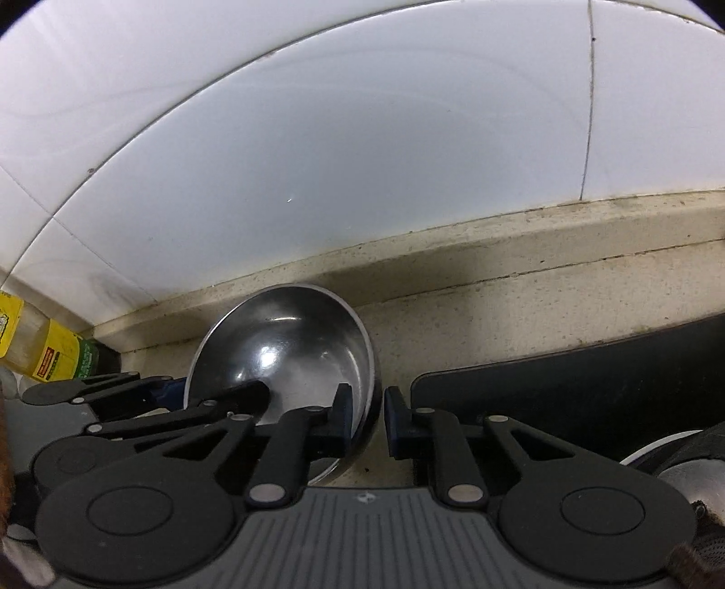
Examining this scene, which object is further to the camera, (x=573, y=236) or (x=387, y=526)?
(x=573, y=236)

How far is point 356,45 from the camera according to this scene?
99 millimetres

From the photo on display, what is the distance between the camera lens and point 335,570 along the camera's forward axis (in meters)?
0.039

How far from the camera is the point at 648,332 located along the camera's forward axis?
0.497 ft

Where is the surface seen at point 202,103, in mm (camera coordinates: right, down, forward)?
(-71, -93, 114)

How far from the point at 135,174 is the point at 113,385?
12.2cm

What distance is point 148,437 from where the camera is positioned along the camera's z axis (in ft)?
0.361

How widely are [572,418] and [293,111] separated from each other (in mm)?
201

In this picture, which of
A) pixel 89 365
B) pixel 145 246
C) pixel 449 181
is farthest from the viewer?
pixel 89 365

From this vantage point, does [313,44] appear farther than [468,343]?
No

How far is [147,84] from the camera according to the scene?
0.324 ft

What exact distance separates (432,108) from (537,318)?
5.23 inches

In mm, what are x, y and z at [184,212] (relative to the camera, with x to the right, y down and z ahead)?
(-106, -60, 170)

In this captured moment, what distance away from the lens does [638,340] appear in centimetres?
15.2

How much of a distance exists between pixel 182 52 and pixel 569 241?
222 mm

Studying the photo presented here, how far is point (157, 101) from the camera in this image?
10.8 centimetres

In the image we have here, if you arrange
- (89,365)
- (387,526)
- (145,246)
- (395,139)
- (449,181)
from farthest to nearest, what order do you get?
(89,365) → (145,246) → (449,181) → (395,139) → (387,526)

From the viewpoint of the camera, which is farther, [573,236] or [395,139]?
[573,236]

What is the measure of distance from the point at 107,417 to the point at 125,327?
6.08 inches

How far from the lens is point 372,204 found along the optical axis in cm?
17.4

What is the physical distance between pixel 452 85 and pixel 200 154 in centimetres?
12.0

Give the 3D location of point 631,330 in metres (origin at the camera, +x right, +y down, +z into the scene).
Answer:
(0.161, 0.010, 0.160)

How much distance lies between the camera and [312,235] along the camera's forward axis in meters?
0.195
